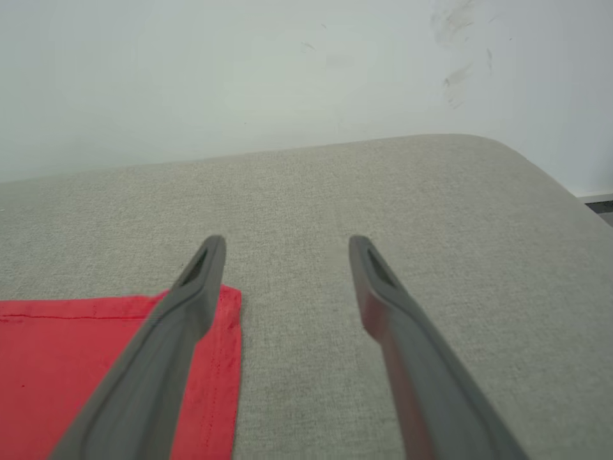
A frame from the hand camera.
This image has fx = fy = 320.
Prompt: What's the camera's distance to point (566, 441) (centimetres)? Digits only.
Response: 16.5

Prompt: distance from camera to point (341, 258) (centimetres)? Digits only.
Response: 25.4

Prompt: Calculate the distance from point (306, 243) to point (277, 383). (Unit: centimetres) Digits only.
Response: 11.7

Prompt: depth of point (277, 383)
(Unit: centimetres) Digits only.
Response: 18.4

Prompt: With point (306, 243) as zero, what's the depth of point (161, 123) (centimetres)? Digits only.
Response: 25.8

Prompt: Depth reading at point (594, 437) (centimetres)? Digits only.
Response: 16.6

